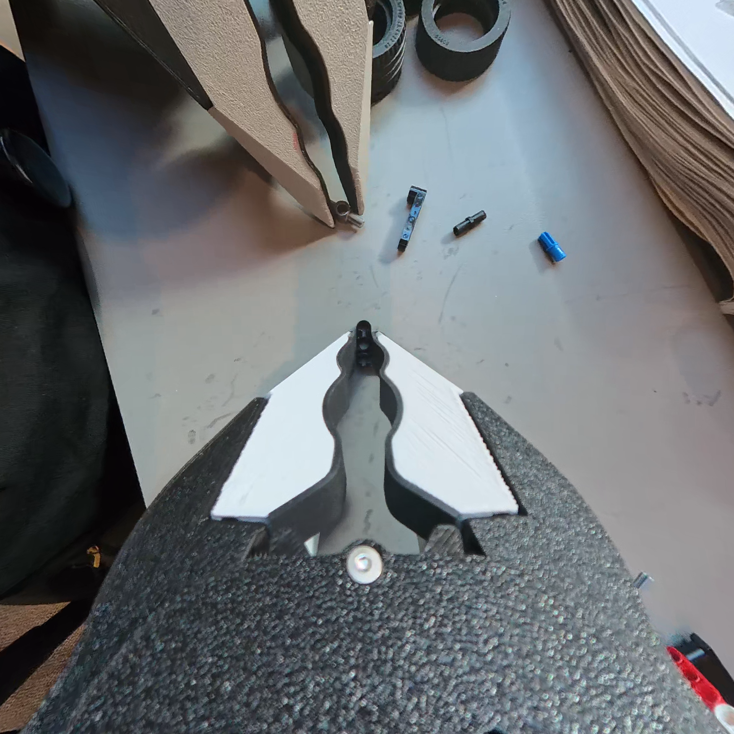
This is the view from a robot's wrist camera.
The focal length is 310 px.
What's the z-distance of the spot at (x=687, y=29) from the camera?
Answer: 12.4 cm or so.
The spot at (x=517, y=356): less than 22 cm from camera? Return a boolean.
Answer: True
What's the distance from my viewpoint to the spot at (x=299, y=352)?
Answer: Somewhere near 15.6 cm.
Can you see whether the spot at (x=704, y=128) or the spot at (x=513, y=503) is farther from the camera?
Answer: The more distant is the spot at (x=704, y=128).
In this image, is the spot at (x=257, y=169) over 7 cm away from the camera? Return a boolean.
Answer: True
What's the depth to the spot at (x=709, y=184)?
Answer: Roughly 13.1 cm.
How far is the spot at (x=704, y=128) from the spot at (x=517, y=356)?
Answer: It comes to 11.7 cm.
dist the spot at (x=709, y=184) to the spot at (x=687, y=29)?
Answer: Straight line: 6.1 cm.
